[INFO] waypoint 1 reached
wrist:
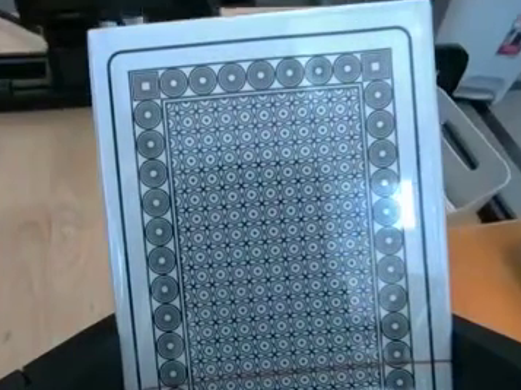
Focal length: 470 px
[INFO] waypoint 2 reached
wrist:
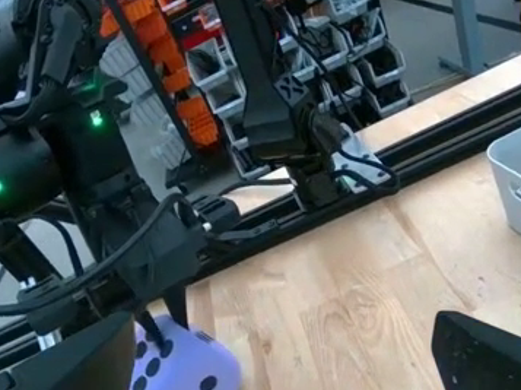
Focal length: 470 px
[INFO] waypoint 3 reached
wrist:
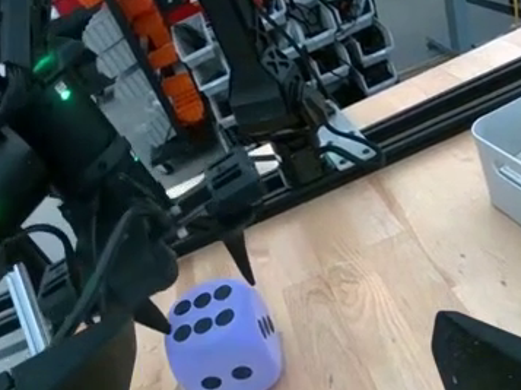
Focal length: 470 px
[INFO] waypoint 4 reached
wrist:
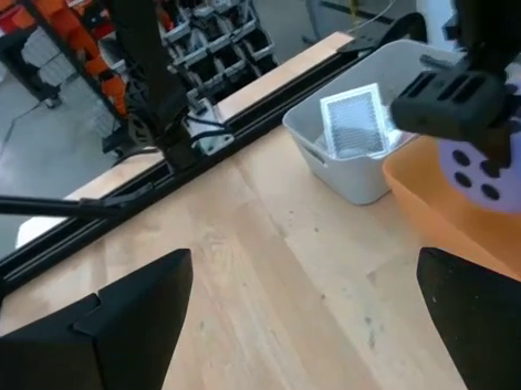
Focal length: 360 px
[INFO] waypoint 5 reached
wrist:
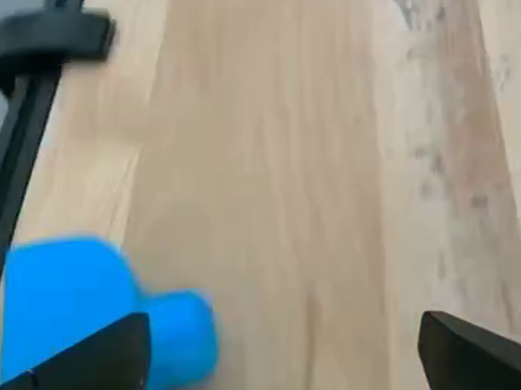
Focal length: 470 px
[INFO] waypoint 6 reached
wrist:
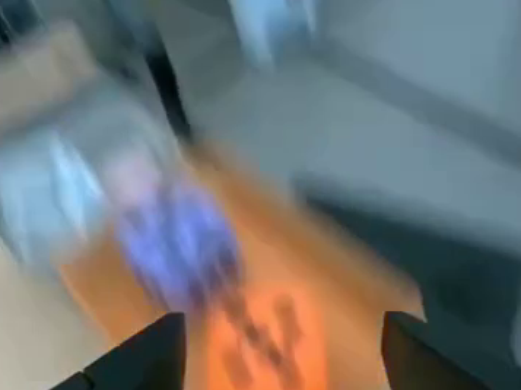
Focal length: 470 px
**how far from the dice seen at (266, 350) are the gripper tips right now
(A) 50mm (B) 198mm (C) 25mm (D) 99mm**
B

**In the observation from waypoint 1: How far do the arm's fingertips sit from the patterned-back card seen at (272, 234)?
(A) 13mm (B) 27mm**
B

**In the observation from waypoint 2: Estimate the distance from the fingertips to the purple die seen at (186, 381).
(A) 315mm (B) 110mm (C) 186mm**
A

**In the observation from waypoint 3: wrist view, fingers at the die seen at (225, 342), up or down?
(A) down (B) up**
A

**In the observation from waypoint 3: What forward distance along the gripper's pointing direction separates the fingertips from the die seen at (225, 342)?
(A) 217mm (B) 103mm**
A

